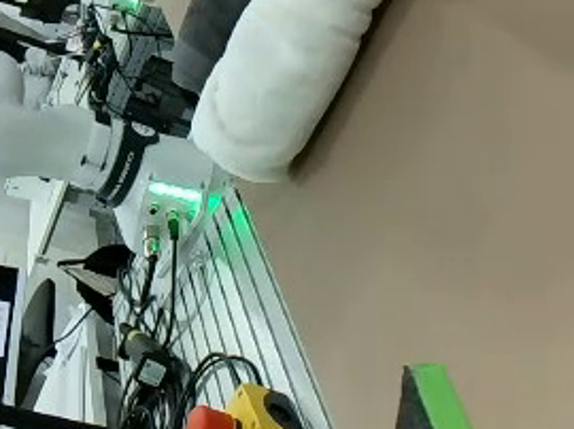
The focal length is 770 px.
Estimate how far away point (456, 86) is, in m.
0.423
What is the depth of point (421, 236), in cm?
41.4
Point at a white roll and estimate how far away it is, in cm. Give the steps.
Pixel: (277, 79)
Opposite edges: (246, 10), (349, 66)
Size in the image = √((349 − 246)² + (66 − 10)²) = 117 px
Actual size ≈ 8.3 cm
Distance from the camera = focal length × actual size / size in the image = 770 × 8.3 / 117 = 54.6 cm
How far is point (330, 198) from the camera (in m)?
0.518
